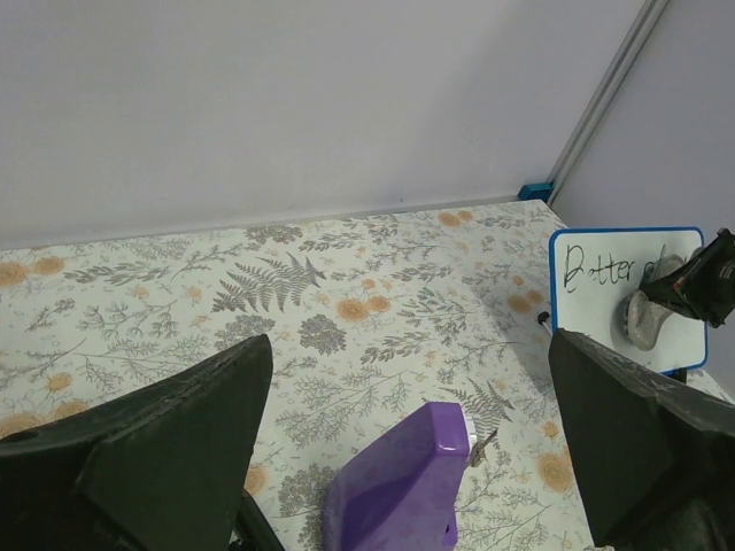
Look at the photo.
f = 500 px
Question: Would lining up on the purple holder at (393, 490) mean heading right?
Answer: no

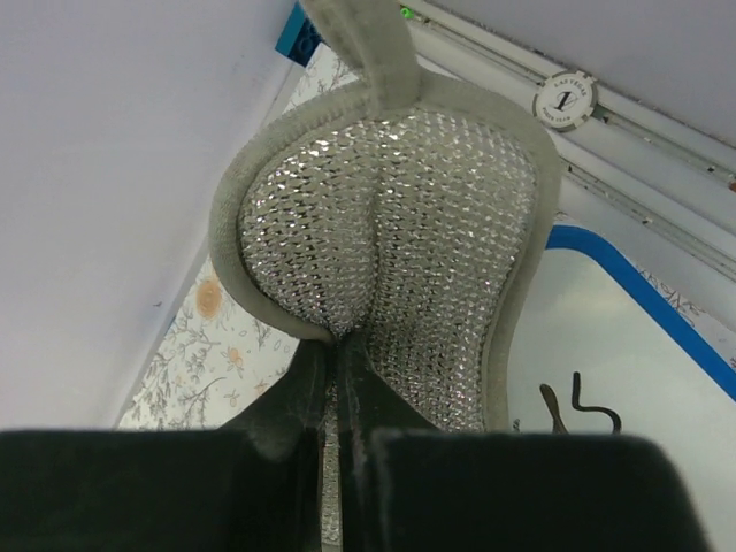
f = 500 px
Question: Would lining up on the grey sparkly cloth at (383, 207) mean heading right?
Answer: yes

